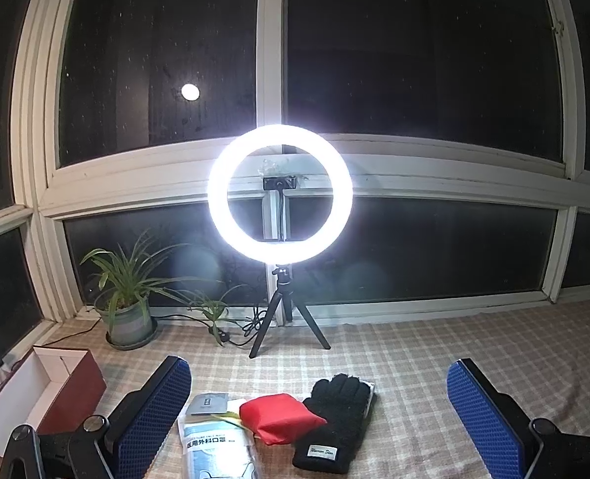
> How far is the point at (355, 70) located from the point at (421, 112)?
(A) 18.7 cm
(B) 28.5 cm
(A)
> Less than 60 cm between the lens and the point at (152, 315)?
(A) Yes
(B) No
(B)
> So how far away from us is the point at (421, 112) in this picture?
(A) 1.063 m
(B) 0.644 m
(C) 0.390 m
(B)
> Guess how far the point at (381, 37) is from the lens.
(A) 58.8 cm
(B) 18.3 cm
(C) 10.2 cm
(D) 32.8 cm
(A)
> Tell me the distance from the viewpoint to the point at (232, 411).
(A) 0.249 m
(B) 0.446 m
(B)
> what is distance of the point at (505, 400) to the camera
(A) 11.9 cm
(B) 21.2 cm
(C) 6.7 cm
(C)
